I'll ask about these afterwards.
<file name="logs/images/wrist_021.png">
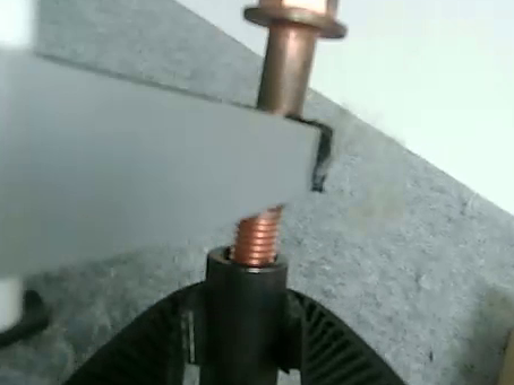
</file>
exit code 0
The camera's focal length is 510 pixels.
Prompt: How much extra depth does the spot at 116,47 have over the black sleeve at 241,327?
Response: 0.342m

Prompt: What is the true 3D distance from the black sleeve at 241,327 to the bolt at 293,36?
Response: 0.064m

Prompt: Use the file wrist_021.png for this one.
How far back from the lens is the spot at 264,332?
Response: 0.115m

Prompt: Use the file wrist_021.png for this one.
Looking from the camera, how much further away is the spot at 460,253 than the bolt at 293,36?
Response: 0.265m

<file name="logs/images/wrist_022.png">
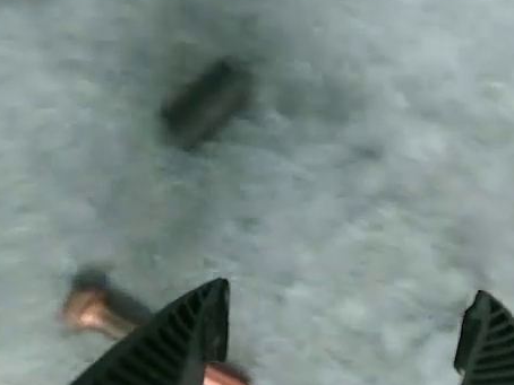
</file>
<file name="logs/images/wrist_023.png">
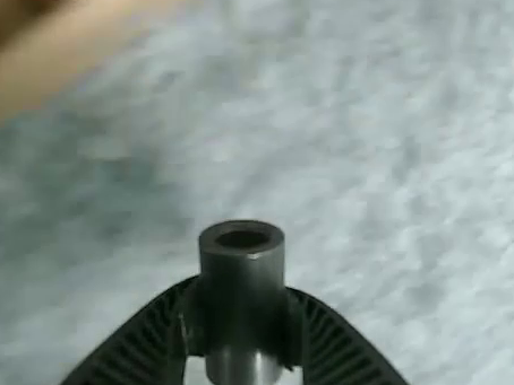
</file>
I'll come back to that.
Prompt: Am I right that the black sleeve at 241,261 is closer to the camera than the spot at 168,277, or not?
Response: yep

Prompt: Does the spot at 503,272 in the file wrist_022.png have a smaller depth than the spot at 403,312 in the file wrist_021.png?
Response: yep

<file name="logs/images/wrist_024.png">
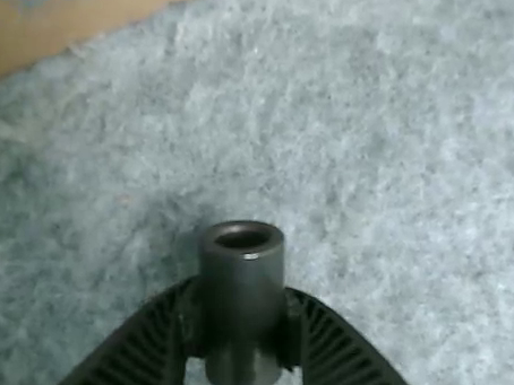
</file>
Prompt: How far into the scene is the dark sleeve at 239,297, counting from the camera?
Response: 0.110m

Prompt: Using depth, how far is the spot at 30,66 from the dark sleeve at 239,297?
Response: 0.100m

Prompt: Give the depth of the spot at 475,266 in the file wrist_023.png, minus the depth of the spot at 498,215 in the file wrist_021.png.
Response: -0.269m

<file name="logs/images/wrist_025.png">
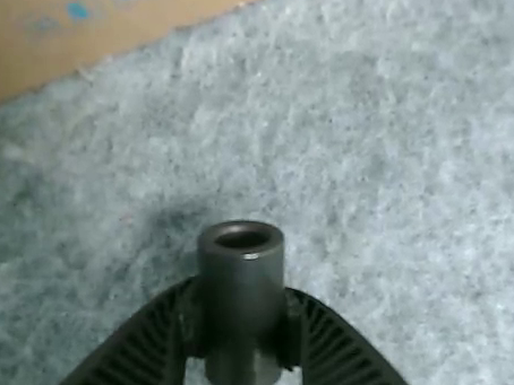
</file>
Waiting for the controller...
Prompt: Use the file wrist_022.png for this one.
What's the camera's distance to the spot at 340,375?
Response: 0.190m

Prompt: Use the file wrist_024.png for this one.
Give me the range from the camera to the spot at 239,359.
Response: 0.113m

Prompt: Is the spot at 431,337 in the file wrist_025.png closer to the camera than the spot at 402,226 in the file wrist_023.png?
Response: yep

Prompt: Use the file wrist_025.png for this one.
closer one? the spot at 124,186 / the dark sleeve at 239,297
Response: the dark sleeve at 239,297

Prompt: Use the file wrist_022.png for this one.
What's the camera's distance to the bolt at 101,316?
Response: 0.187m

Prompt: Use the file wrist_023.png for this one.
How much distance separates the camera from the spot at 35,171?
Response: 0.171m

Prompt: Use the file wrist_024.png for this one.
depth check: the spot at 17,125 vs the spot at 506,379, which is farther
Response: the spot at 17,125

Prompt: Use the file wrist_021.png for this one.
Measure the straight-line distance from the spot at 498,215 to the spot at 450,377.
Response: 0.213m

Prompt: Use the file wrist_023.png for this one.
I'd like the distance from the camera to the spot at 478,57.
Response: 0.149m

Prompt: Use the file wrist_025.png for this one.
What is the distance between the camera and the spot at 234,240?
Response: 0.119m

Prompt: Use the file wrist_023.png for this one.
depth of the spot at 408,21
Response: 0.148m

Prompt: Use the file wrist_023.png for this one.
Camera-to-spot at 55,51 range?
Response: 0.118m

